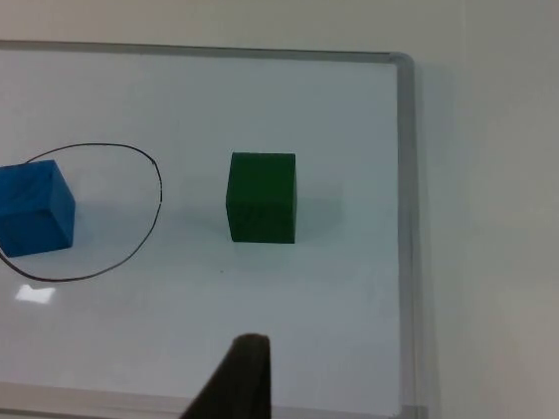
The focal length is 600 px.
width of the green cube at 262,198, in centimetres? No need to be exact. Answer in a sentence.
The true width of the green cube at 262,198 is 5 centimeters.
